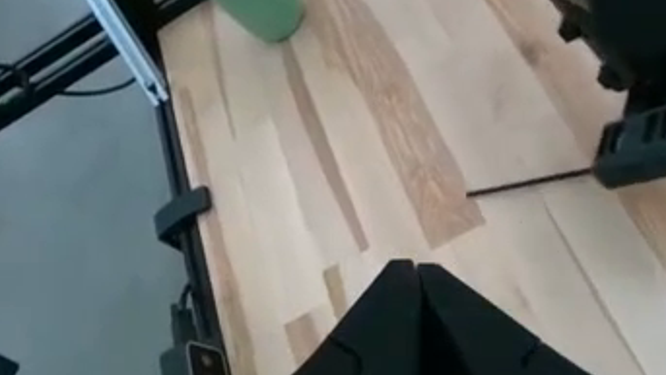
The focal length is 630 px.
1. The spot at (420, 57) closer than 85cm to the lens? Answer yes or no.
yes
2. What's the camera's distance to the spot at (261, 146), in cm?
59.0cm
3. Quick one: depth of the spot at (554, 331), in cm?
41.0cm
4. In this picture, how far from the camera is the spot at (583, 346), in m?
0.399m
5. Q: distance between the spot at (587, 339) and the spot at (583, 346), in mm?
6mm
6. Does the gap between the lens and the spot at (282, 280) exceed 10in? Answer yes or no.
yes
